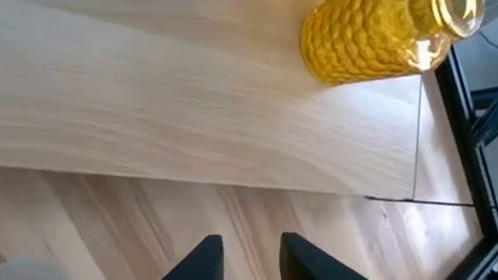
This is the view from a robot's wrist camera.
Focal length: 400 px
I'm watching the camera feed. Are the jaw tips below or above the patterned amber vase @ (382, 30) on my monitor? Below
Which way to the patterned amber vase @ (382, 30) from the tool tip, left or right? Right
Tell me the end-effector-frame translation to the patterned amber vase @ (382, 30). 0.086 metres right, 0.059 metres up, 0.151 metres forward
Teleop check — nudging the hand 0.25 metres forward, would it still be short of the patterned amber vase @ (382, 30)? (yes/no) No
